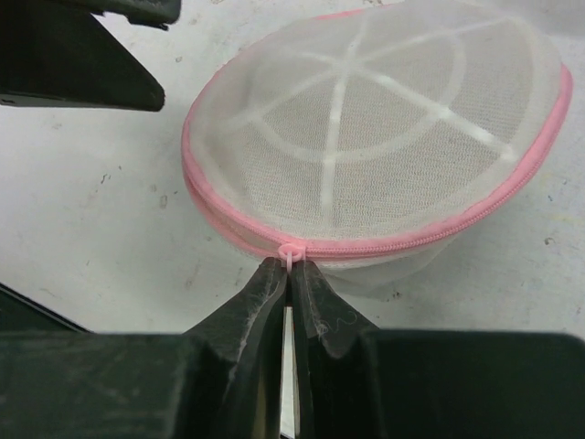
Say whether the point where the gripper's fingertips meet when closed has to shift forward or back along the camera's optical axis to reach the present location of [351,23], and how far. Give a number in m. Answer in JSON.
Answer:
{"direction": "forward", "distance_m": 0.039}

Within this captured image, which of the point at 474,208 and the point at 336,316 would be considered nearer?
the point at 336,316

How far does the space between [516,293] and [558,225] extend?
0.181 ft

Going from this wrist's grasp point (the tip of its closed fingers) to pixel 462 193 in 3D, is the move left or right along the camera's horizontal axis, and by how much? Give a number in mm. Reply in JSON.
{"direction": "right", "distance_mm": 63}

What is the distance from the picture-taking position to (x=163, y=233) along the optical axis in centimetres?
30.6

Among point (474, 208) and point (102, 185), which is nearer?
point (474, 208)

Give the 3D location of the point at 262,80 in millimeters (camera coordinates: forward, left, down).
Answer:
(180, 13, -63)

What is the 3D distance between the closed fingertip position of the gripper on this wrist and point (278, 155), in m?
0.046

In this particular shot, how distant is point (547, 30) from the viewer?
0.314 meters

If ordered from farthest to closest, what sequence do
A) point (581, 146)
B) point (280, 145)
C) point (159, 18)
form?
point (581, 146)
point (280, 145)
point (159, 18)

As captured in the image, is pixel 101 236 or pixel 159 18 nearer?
pixel 159 18

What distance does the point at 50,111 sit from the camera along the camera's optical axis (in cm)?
37.4

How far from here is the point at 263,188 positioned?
158 millimetres

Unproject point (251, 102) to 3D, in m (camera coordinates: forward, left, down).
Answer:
(0.176, 0.018, -0.052)

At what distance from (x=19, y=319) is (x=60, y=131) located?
169 mm

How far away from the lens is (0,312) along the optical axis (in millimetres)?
304

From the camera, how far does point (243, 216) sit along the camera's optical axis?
153mm

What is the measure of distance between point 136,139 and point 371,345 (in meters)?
0.346

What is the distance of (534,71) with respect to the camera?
5.99 inches

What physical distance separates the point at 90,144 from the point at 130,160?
47 millimetres

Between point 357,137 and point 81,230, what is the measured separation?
0.258 metres

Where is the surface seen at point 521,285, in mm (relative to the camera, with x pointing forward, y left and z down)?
(249, -145, 42)

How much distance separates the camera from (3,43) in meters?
0.180

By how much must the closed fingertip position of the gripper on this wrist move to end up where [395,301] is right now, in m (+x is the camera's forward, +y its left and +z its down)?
(0.109, -0.069, 0.035)

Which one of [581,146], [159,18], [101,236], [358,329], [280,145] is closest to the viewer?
[358,329]

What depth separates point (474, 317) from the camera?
0.247 meters

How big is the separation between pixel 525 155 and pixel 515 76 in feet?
0.111
